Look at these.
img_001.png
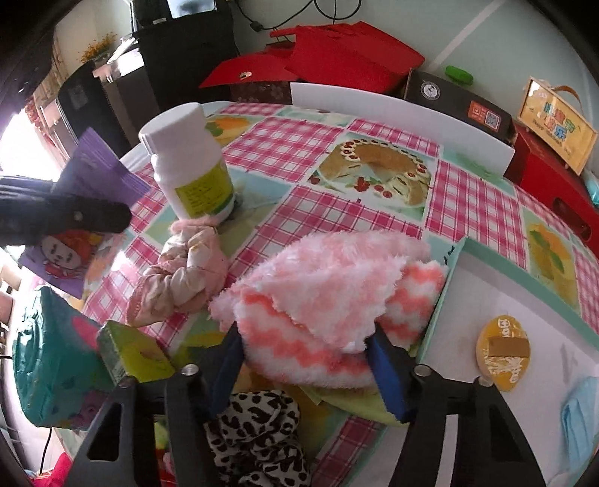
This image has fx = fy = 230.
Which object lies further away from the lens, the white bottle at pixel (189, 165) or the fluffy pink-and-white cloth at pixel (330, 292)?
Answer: the white bottle
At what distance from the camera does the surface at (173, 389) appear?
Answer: 5.9 centimetres
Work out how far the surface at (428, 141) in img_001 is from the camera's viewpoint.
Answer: 24.1 centimetres
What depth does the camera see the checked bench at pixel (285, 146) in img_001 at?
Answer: 24.7 centimetres
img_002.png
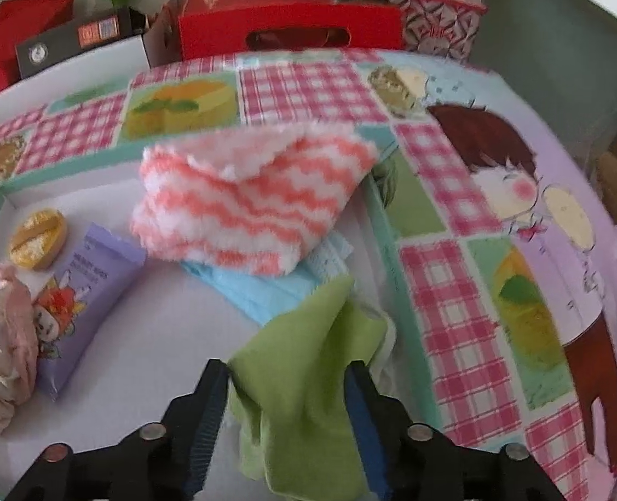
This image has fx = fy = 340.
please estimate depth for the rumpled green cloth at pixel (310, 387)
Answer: 10.6 centimetres
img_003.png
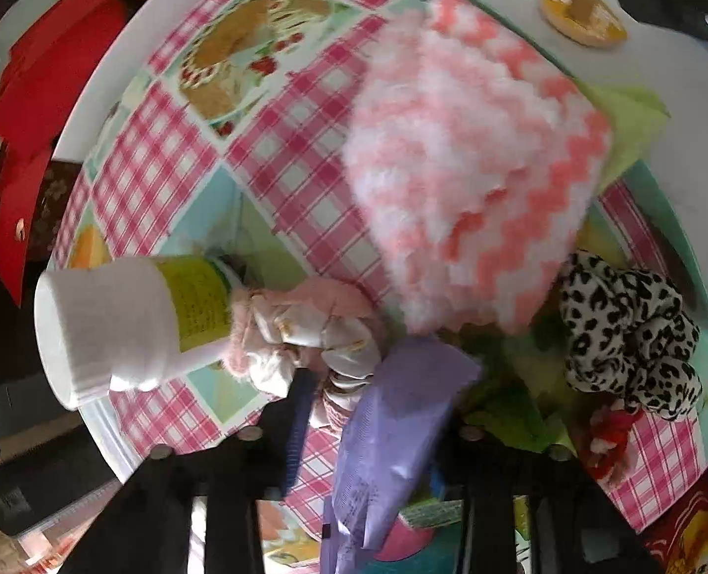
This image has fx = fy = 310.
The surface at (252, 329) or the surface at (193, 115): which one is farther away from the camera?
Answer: the surface at (193, 115)
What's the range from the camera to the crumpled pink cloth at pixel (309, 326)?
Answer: 12.0 centimetres
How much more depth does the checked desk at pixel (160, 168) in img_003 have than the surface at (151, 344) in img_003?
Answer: 6.1 centimetres
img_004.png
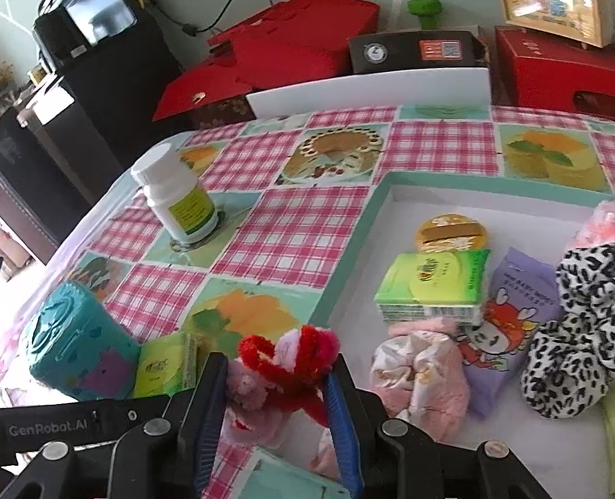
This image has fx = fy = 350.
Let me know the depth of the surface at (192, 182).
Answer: 32.8 centimetres
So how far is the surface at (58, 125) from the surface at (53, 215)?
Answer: 34.1 centimetres
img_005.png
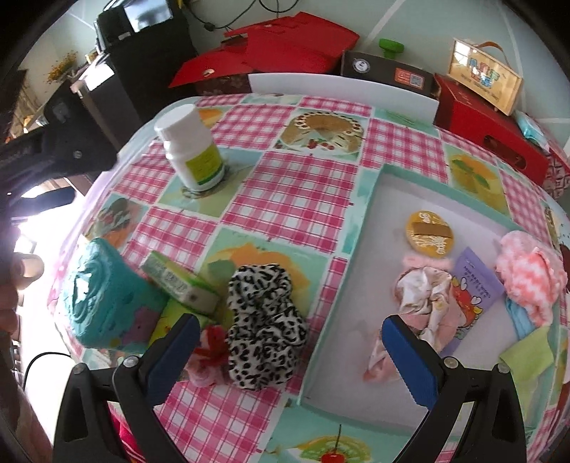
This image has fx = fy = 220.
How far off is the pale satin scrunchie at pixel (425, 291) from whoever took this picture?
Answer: 13.3 centimetres
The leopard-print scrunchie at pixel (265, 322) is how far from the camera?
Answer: 15.3 centimetres
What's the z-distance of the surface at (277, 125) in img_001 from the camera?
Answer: 27.3 centimetres
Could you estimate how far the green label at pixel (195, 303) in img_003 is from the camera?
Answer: 12.8 centimetres
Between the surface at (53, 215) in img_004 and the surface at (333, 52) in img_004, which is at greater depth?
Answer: the surface at (53, 215) in img_004
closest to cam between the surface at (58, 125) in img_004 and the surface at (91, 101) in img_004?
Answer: the surface at (91, 101) in img_004
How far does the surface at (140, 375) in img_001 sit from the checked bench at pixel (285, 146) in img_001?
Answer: 26.1 centimetres
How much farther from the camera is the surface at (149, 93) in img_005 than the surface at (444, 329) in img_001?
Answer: 32.1 centimetres
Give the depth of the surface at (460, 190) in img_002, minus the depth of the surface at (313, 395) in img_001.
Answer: 12.3 centimetres
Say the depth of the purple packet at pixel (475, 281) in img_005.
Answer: 14.4 centimetres
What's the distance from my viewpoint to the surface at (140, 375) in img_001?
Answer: 8.5 centimetres
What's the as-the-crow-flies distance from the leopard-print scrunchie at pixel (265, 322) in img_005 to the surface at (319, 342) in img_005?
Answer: 4.2 centimetres
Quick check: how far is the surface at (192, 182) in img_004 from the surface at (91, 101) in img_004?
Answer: 56.3 centimetres
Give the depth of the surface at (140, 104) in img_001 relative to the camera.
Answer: 46.6 centimetres
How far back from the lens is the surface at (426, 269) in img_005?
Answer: 14.0 centimetres
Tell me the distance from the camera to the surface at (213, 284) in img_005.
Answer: 19.4 centimetres
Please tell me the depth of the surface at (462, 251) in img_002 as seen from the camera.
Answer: 20.1 centimetres
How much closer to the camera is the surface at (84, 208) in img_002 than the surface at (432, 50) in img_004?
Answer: 19.5 centimetres
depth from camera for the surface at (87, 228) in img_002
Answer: 19.8 centimetres
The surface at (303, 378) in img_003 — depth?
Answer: 10.5 centimetres
